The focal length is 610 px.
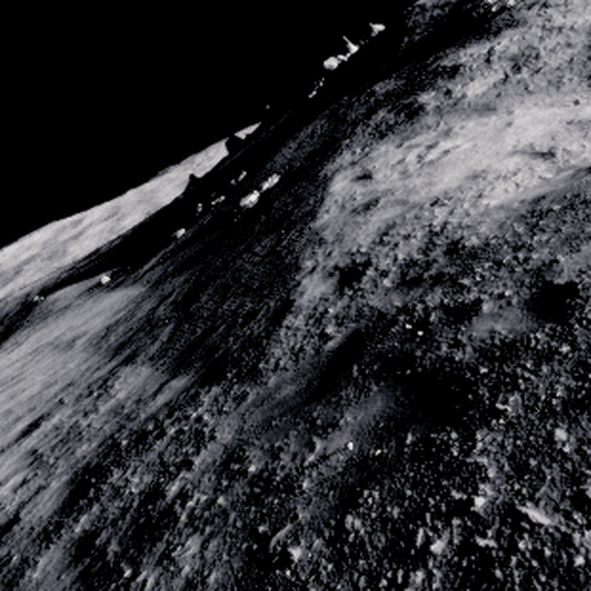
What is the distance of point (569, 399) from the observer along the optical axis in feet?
10.9

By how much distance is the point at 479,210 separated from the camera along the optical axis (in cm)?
797

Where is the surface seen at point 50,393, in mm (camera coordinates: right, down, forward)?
(-4868, 1947, 11787)

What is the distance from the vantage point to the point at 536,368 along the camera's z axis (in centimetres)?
376

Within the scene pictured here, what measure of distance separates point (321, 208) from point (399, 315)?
269 inches

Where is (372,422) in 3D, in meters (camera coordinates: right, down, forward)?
(0.52, 0.88, 4.25)

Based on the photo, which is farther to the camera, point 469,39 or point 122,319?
point 469,39

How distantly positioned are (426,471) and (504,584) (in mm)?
972

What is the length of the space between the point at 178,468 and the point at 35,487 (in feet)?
9.24

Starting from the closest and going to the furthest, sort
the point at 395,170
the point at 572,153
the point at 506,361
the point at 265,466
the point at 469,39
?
the point at 506,361, the point at 265,466, the point at 572,153, the point at 395,170, the point at 469,39

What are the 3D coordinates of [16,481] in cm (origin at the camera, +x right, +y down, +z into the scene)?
(-363, 241, 770)

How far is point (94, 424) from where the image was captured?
27.6ft

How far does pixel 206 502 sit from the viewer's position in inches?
178

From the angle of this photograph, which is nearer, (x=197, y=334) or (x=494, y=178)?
(x=494, y=178)

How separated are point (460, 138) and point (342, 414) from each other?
10.5 meters

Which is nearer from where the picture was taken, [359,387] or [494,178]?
[359,387]

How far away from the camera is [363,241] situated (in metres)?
9.10

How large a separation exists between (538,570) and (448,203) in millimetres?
7038

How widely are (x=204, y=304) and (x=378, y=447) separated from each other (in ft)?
26.4

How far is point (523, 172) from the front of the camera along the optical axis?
905cm

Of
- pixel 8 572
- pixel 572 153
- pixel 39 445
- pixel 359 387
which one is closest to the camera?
pixel 359 387

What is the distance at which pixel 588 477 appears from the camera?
273 cm

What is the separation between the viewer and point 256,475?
176 inches
